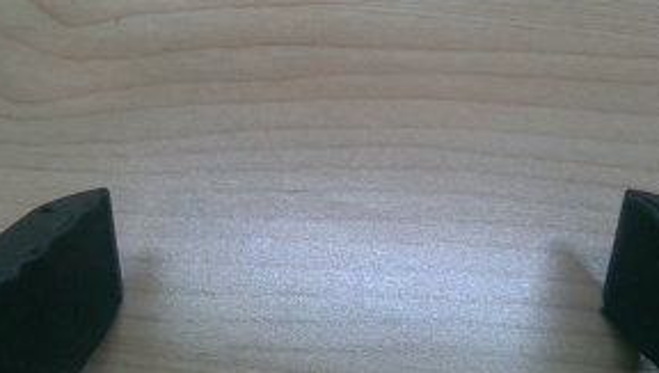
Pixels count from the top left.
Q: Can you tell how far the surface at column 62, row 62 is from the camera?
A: About 4.8 in.
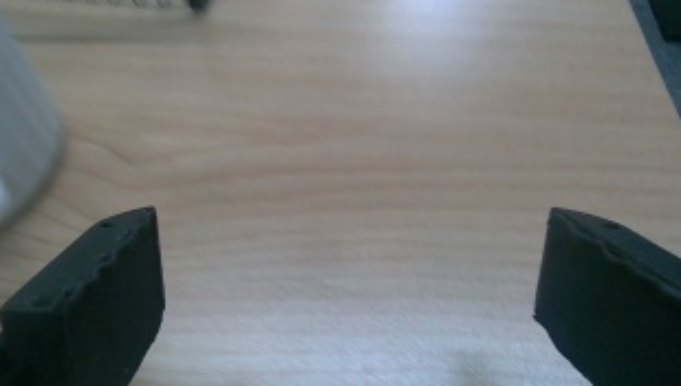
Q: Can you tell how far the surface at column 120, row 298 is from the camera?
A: About 2.9 in.
